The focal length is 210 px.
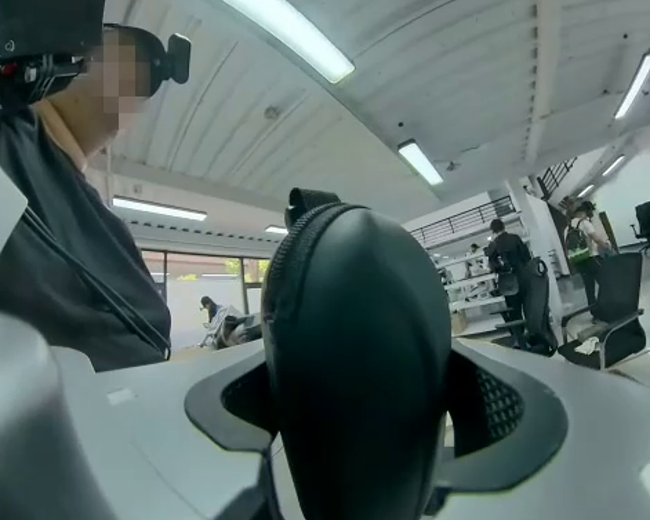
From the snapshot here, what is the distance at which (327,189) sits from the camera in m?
3.229

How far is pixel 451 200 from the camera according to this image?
3.707 metres

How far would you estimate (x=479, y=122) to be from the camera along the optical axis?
5.829 feet

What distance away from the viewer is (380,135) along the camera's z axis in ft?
6.272

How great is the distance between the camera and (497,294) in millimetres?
2871

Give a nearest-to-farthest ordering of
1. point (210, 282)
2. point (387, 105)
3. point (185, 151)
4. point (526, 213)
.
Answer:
1. point (387, 105)
2. point (185, 151)
3. point (526, 213)
4. point (210, 282)

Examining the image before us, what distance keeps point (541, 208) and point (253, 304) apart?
7.835 meters

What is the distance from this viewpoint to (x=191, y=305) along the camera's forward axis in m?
4.147

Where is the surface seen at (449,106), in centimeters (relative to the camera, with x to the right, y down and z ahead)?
(127.2, -164.5, 160.9)

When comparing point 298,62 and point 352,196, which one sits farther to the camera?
point 352,196

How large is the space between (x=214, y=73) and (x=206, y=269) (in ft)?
13.458

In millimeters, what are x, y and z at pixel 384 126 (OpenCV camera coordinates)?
(605, -1467, 1931)

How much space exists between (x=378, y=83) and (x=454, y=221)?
9.085m

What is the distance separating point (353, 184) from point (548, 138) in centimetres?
349.9

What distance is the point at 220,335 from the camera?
0.360 m

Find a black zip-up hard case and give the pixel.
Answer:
[358, 371]

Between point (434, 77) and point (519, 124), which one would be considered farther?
point (519, 124)

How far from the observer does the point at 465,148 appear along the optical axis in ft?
7.551
